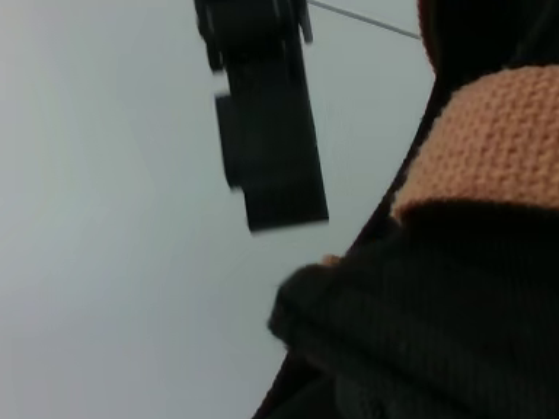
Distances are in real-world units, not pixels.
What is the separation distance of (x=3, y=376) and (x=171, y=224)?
0.124 m

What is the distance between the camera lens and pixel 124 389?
48.2cm

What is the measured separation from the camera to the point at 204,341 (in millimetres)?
490

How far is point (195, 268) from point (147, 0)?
17.3 centimetres

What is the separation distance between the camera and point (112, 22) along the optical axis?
53.7 centimetres

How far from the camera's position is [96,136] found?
51.6 cm

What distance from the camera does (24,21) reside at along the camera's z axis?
1.751 ft

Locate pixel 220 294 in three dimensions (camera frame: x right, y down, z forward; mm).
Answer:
(-33, 48, 496)

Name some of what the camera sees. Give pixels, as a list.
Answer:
- bag [533,374]

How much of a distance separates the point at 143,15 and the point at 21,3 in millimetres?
77

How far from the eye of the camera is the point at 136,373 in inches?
19.08

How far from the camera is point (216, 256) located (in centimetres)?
50.2

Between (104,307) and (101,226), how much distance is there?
47mm

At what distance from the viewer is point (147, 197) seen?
20.03 inches

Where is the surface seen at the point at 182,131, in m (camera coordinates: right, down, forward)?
(-0.057, -0.046, 0.521)
